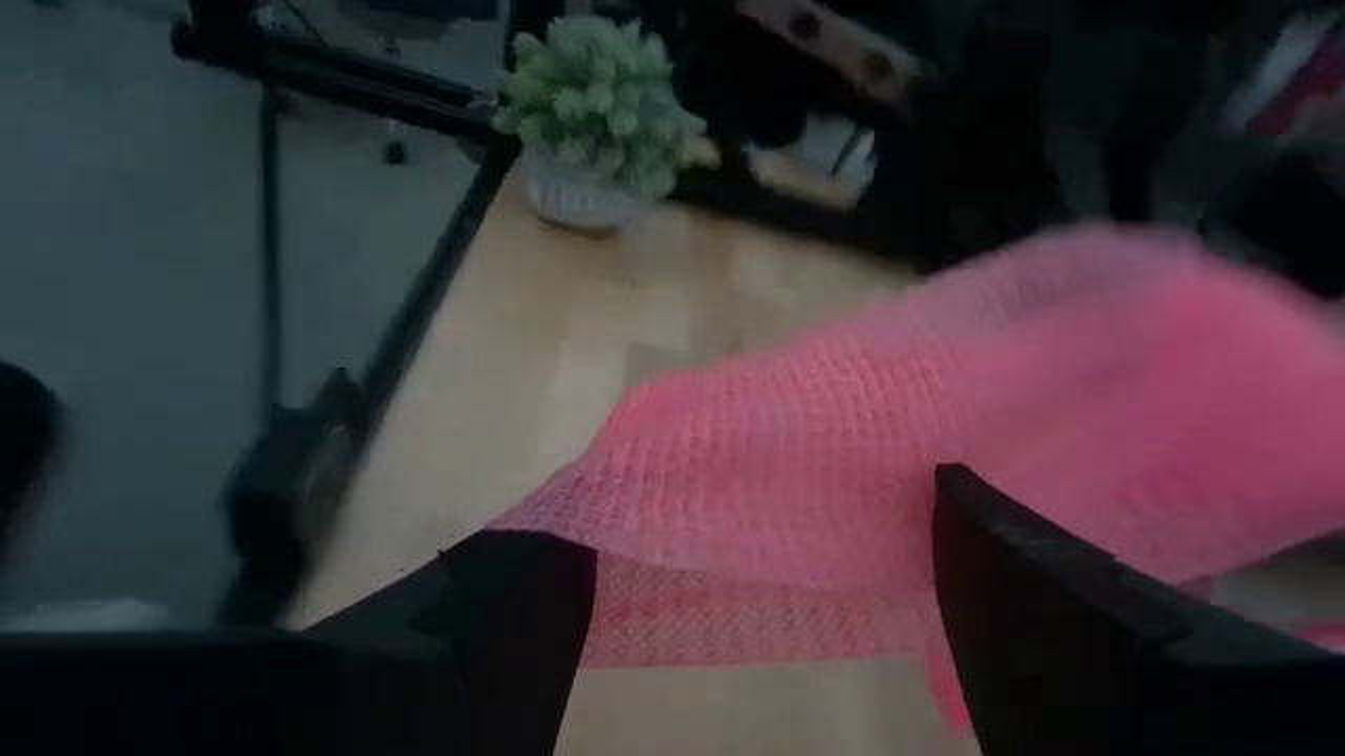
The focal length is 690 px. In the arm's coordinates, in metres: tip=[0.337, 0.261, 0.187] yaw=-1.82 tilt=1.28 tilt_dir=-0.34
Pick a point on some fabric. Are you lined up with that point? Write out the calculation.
Fabric: pixel (749, 536)
Going straight down, the gripper lands at: (746, 499)
Error right in the image ≈ -0.001 m
Error up in the image ≈ -0.008 m
Image right, in the arm's axes = (cos(yaw), sin(yaw)) = (cos(-1.82), sin(-1.82)) = (-0.247, -0.969)
Image up, in the arm's axes = (-sin(yaw), cos(yaw)) = (0.969, -0.247)
Move = error right · image right + error up · image up = -0.001 · (-0.247, -0.969) + (-0.008) · (0.969, -0.247) = (-0.008, 0.003) m
New position = tip + move = (0.337, 0.261) + (-0.008, 0.003) = (0.329, 0.264) m
Length of the move = √((-0.008)² + 0.003²) = 0.009 m
Lined up (within 0.02 m)? 0.009 < 0.02, so yes
